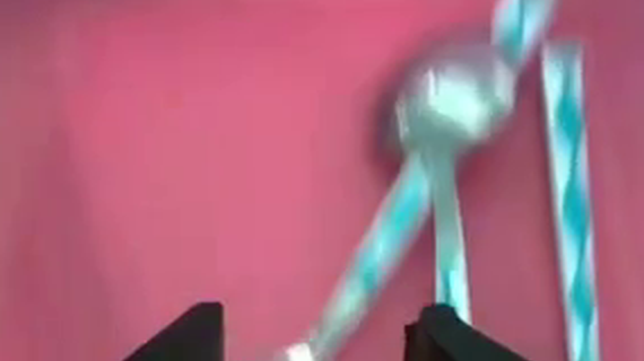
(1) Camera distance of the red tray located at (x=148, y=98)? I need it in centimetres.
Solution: approx. 23.3 centimetres
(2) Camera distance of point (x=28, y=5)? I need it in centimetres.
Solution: approx. 24.4 centimetres
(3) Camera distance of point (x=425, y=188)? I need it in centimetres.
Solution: approx. 19.8 centimetres
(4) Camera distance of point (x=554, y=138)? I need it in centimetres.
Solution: approx. 21.0 centimetres
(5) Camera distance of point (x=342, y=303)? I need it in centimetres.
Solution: approx. 18.4 centimetres
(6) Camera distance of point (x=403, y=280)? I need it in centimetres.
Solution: approx. 18.8 centimetres
